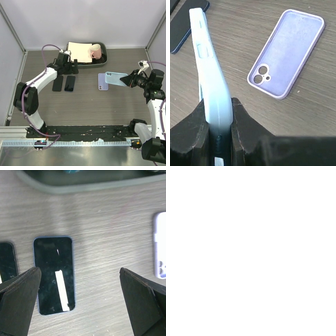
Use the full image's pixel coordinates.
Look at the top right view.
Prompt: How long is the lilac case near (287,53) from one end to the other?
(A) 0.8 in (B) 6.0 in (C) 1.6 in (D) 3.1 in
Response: B

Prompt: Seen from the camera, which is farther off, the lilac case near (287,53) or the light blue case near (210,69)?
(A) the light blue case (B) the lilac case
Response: B

